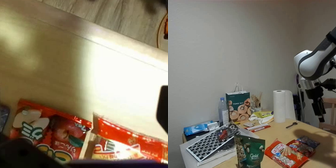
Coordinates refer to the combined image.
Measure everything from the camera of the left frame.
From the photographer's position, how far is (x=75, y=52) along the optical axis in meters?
0.392

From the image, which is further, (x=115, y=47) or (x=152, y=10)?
(x=152, y=10)

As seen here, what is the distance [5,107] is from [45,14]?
137 mm

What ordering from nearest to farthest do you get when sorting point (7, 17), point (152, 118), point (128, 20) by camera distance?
point (7, 17) → point (152, 118) → point (128, 20)

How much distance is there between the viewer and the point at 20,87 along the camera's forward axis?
0.388 m

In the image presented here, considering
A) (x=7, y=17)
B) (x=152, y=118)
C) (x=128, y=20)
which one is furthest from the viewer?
(x=128, y=20)

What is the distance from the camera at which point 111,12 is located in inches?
46.00

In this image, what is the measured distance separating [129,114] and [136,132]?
0.078ft

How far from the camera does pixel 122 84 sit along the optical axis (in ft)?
1.323

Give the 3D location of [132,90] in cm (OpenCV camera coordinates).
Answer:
(6.1, 0.8, 40.6)

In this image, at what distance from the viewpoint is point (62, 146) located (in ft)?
1.261

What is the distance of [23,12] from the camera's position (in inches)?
14.94

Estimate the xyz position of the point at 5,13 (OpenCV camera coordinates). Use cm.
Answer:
(-10.5, -9.4, 37.7)

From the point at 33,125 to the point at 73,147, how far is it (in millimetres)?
58

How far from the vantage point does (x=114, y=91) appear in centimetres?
40.3

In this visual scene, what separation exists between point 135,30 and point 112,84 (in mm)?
828

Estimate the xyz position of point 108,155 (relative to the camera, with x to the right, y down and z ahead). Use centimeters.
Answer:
(2.8, 8.8, 37.9)

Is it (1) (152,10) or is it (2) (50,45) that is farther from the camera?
(1) (152,10)

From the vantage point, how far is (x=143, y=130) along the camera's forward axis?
412 millimetres

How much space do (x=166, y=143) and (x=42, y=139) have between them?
6.20 inches

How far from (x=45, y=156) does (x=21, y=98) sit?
306mm

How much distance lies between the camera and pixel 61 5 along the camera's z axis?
114.1 cm
